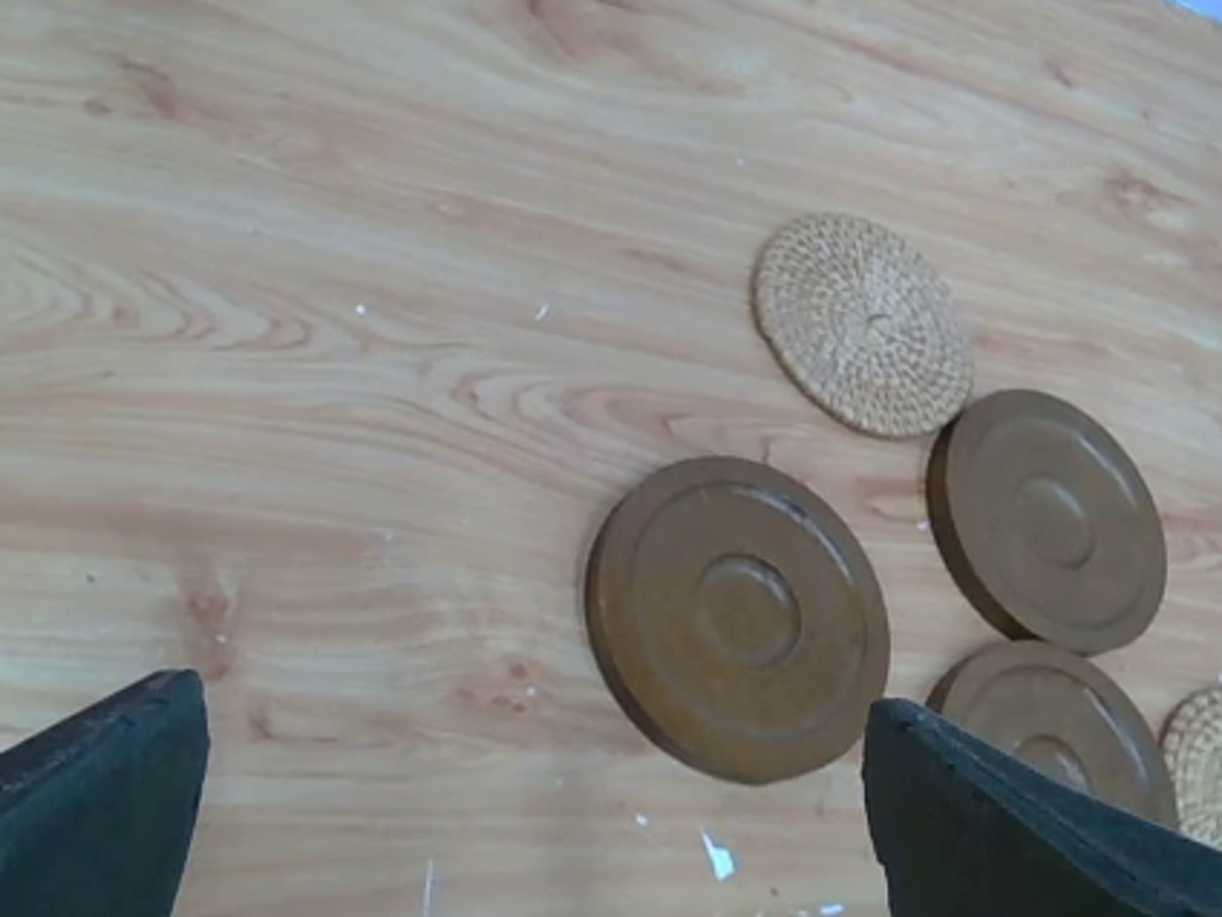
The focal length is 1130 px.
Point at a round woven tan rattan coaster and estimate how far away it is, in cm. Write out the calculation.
Position in the image: (854, 312)
Edge pixels: (776, 236), (953, 413)
Apparent span = √((953 − 776)² + (413 − 236)²) = 250 px
Actual span ≈ 9.8 cm
Distance = focal length × actual span ÷ apparent span = 1130 × 9.8 ÷ 250 = 44.3 cm
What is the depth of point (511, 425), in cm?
37.0
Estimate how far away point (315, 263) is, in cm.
36.2
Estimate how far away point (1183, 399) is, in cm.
50.6
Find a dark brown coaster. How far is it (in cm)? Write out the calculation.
Position in the image: (1041, 506)
Edge pixels: (983, 399), (1107, 647)
Apparent span = √((1107 − 983)² + (647 − 399)²) = 277 px
Actual span ≈ 10.6 cm
Distance = focal length × actual span ÷ apparent span = 1130 × 10.6 ÷ 277 = 43.2 cm
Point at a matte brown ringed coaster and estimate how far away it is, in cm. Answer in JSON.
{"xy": [733, 601], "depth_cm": 37.0}
